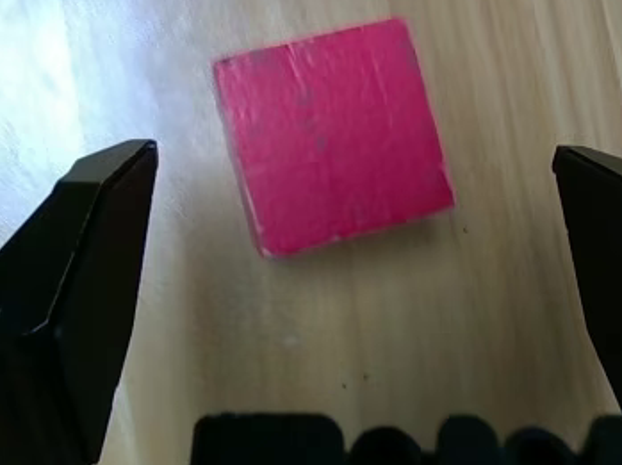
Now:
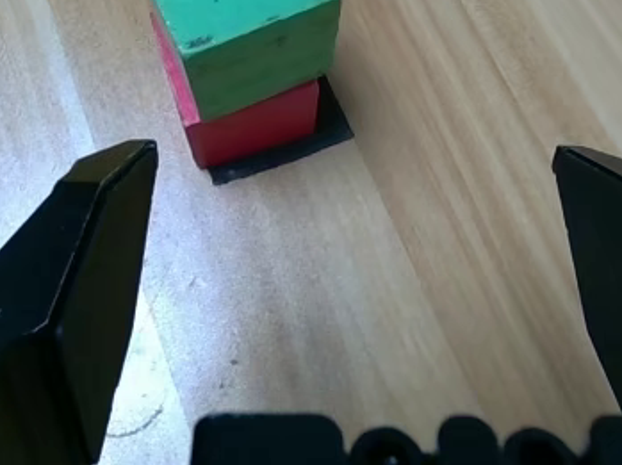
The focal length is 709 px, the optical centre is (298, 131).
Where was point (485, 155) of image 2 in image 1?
out of view
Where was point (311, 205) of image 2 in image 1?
out of view
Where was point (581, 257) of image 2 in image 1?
on the gripper
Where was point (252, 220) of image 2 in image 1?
out of view
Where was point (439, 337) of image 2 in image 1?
out of view
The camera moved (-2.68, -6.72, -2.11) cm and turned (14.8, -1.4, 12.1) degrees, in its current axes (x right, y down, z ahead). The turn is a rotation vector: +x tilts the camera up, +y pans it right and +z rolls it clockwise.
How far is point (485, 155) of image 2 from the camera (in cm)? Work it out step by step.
Match in image 1: out of view, so can't triangulate
Depth by eye ≈ 23.3 cm
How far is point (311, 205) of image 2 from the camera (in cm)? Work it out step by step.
Match in image 1: out of view, so can't triangulate
Depth by eye ≈ 22.5 cm
